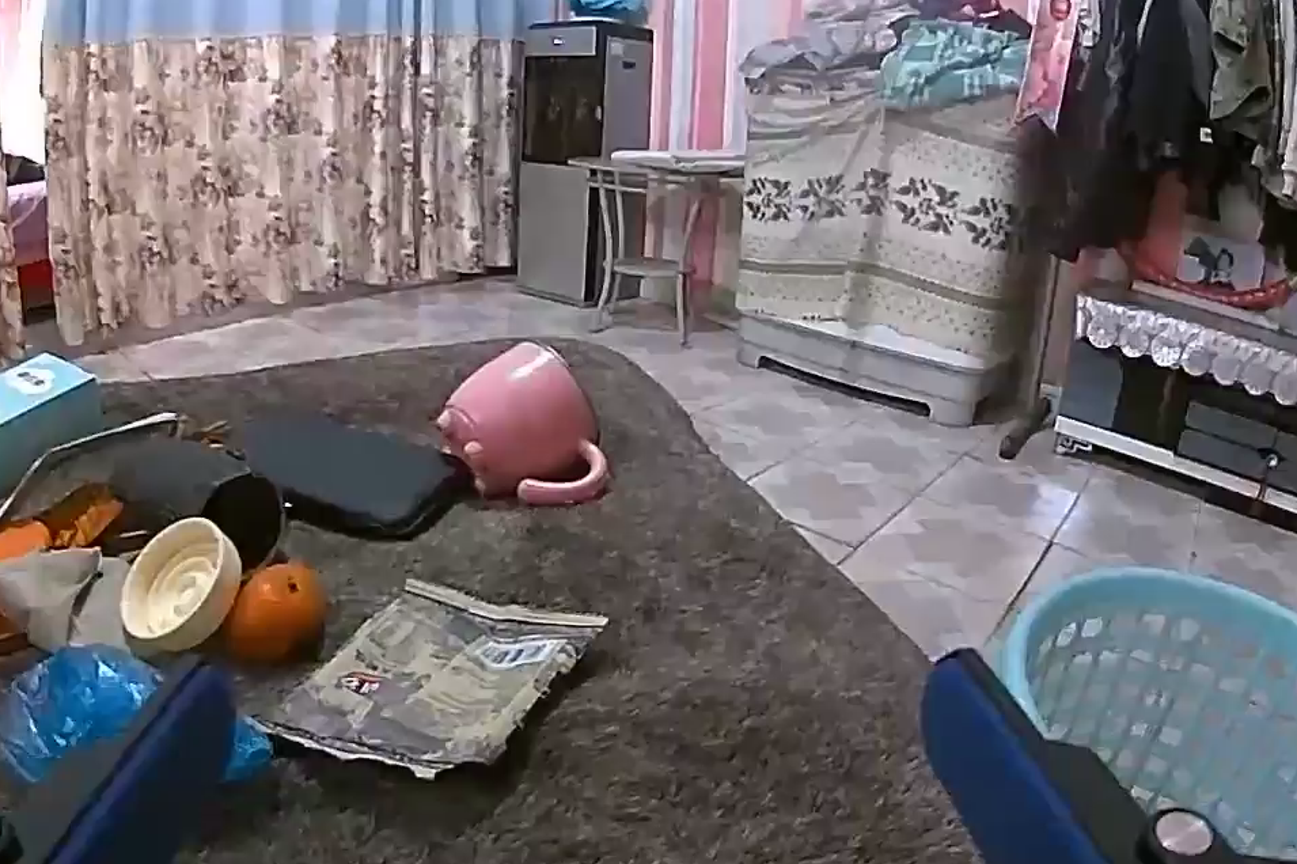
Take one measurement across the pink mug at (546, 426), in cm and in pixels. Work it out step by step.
Physical size ≈ 7.6 cm
Endpoints: (470, 468), (589, 403)
Apparent size = √((589 − 470)² + (468 − 403)²) = 136 px
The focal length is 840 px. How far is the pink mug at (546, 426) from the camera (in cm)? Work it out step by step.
Distance from the camera = focal length × physical size ÷ apparent size = 840 × 7.6 ÷ 136 = 46.9 cm
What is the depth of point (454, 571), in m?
0.401
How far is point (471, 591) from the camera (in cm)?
38.9
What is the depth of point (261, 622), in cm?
31.8
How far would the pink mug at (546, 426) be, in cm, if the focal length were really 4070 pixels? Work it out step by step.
Distance from the camera = focal length × physical size ÷ apparent size = 4070 × 7.6 ÷ 136 = 227.4 cm
